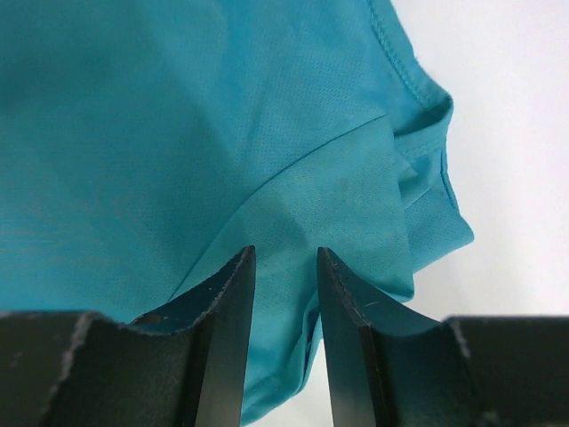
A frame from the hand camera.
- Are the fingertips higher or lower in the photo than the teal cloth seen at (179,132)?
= Lower.
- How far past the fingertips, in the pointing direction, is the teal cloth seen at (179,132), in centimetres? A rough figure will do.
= 3
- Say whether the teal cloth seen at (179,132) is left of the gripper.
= Yes.
